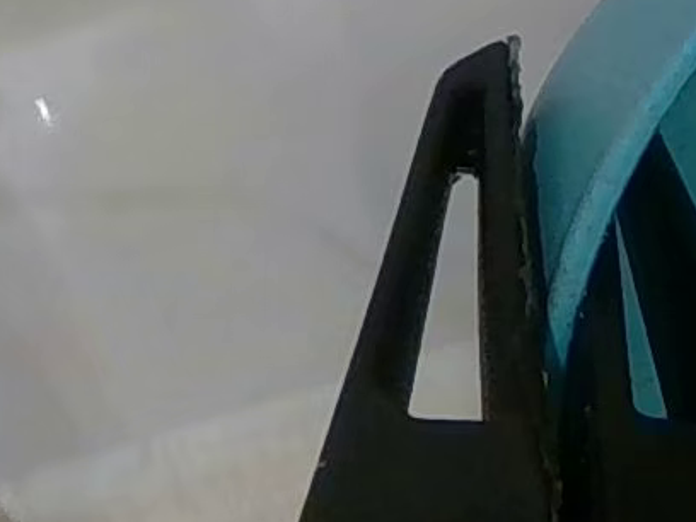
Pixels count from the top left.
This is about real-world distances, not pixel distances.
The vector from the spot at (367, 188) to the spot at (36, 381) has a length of 6.5 in.
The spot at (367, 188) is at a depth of 16.8 in.
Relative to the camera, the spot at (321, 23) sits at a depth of 15.4 in.
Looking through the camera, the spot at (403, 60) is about 15.7 in away.
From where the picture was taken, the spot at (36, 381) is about 18.8 in away.
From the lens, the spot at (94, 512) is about 19.8 in away.
